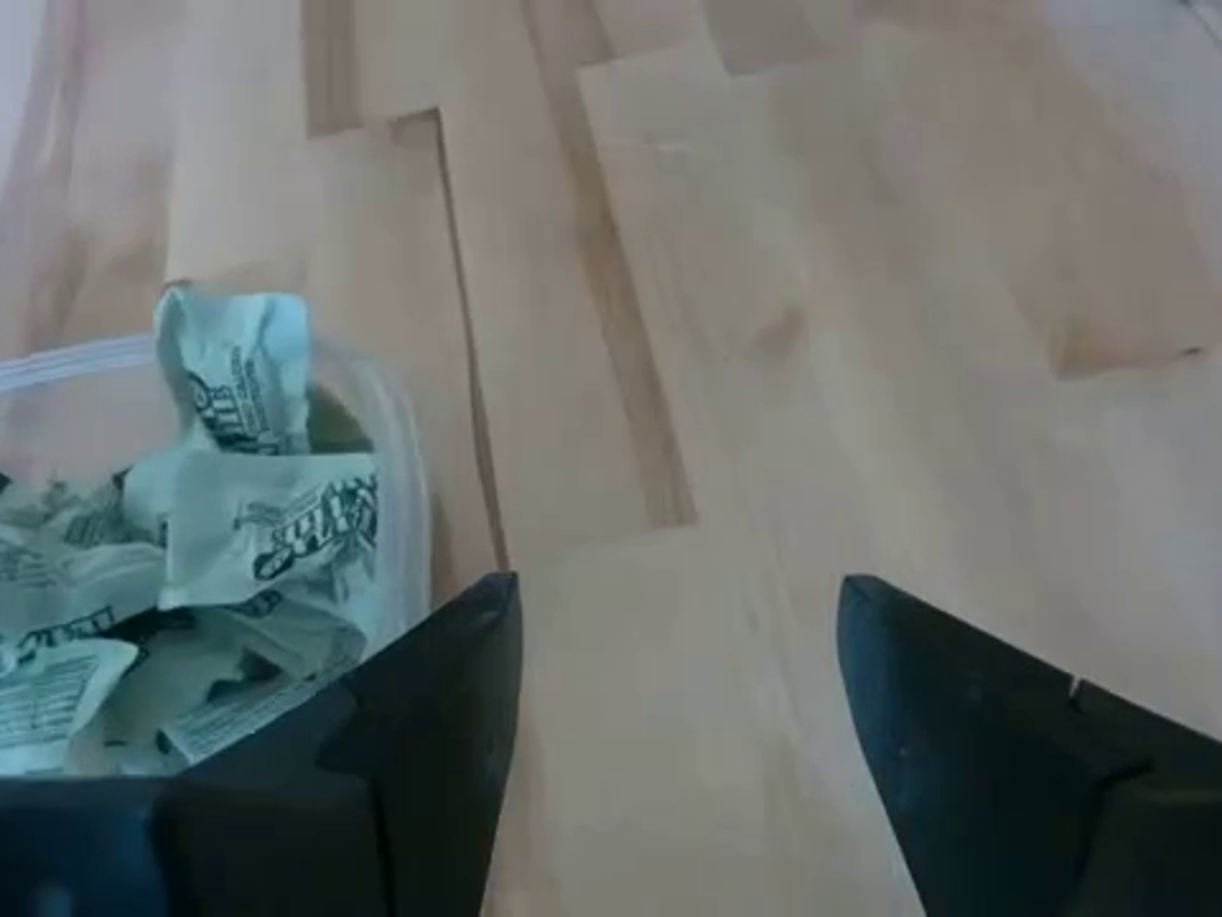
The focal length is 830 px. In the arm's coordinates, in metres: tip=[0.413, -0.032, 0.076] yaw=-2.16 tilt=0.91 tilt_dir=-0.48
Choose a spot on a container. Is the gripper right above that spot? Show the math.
Container: pixel (77, 406)
Where the gripper would land: (704, 729)
Gap right in the image ≈ -0.164 m
Gap up in the image ≈ 0.090 m
Image right, in the arm's axes = (cos(yaw), sin(yaw)) = (cos(-2.16), sin(-2.16)) = (-0.556, -0.831)
Image up, in the arm's axes = (-sin(yaw), cos(yaw)) = (0.831, -0.556)
Move = gap right · image right + gap up · image up = -0.164 · (-0.556, -0.831) + 0.090 · (0.831, -0.556) = (0.166, 0.086) m
Goal = tip + move = (0.413, -0.032) + (0.166, 0.086) = (0.579, 0.054) m
Length of the move = √(0.166² + 0.086²) = 0.187 m
Lined up (within 0.02 m)? 0.187 ≥ 0.02, so no
